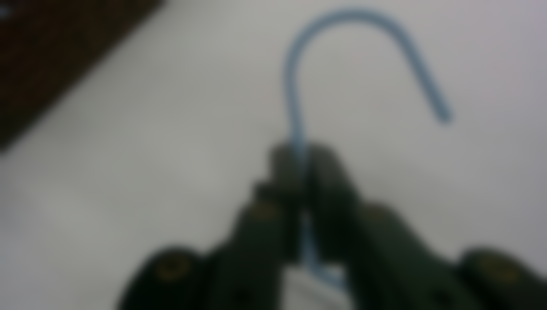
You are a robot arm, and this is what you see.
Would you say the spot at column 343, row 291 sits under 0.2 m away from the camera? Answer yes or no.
yes
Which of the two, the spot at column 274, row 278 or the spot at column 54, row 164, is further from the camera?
the spot at column 54, row 164
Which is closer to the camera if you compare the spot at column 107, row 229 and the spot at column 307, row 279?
the spot at column 307, row 279
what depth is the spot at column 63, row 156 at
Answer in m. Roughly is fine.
around 0.21 m
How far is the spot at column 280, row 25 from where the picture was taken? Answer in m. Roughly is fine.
around 0.23 m
